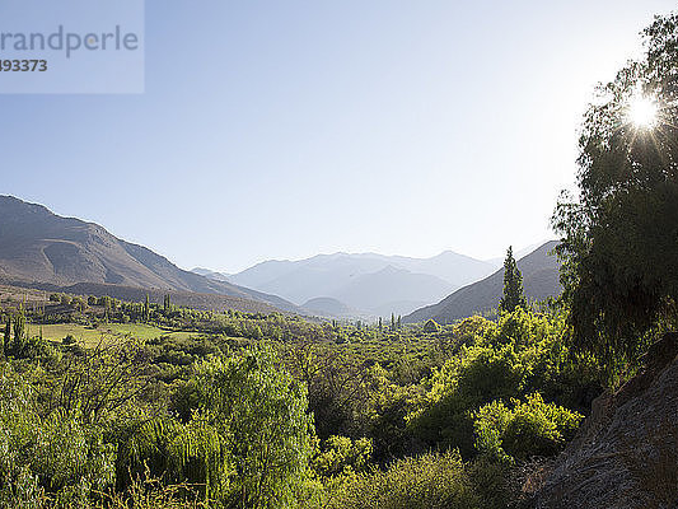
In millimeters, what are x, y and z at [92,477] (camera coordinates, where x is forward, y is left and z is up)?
(9878, 5889, -5327)

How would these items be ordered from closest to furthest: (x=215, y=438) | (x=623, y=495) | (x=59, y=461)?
1. (x=623, y=495)
2. (x=59, y=461)
3. (x=215, y=438)

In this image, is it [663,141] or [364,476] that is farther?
[364,476]

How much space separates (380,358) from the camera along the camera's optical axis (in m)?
63.1

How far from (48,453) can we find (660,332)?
17.7 m

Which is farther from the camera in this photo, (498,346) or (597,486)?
(498,346)

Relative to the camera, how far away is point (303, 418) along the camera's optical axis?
13970 mm

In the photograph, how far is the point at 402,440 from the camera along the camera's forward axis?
24367 mm

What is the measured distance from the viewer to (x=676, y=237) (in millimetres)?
10060

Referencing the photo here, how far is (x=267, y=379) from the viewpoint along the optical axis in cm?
1396

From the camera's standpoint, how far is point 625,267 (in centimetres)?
1097

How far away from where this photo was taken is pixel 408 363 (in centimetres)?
5100

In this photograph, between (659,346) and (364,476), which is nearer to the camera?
(659,346)

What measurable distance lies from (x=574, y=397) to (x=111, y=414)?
67.9 ft

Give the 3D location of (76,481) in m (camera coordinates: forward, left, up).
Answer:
(9.70, 6.15, -5.32)

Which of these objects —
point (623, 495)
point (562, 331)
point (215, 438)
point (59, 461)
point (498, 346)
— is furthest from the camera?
point (498, 346)

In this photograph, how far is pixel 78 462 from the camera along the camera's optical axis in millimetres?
9812

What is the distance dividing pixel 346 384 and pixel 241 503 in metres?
21.8

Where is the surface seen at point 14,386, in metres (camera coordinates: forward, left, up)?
(10.91, 8.57, -3.48)

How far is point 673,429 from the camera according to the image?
26.7ft

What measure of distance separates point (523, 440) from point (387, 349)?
217ft

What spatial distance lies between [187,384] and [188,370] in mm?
24987

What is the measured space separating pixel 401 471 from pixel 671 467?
24.8 feet
